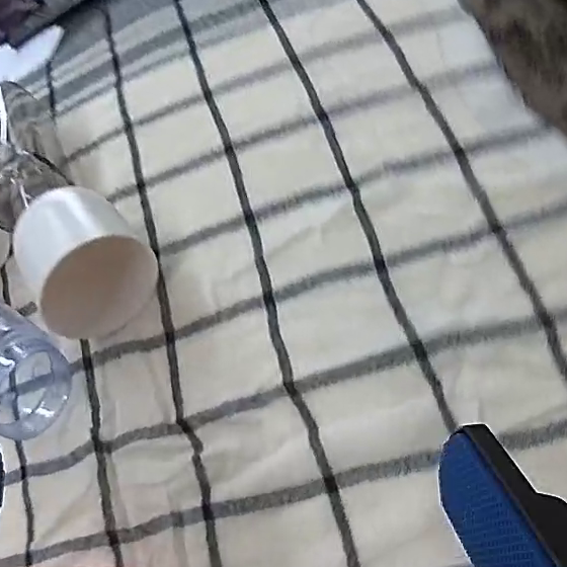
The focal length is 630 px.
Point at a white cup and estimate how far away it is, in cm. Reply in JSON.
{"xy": [90, 275], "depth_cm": 31.2}
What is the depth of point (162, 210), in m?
0.372
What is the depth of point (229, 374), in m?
0.305
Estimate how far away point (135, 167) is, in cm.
39.9
